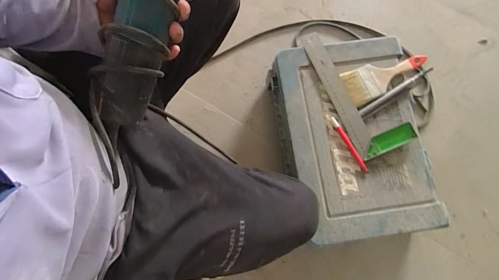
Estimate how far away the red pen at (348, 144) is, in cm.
60.7
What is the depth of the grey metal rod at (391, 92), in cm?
62.9
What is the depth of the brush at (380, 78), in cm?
63.5
